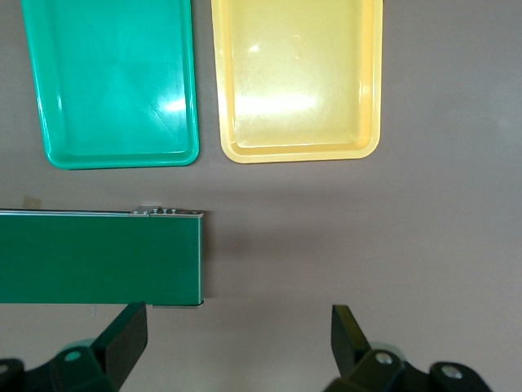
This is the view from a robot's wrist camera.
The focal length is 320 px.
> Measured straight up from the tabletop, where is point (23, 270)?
7.0cm.
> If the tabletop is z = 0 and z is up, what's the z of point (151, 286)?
6.7cm.
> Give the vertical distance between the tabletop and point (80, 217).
6.9cm.
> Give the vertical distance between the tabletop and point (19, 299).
7.1cm.
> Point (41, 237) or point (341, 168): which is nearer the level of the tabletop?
Point (341, 168).
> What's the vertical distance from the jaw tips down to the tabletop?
40.1cm.
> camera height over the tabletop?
55.1cm.
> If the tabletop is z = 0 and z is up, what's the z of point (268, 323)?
0.0cm.
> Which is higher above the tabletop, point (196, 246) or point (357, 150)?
Point (196, 246).
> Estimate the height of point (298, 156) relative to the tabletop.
2.1cm.
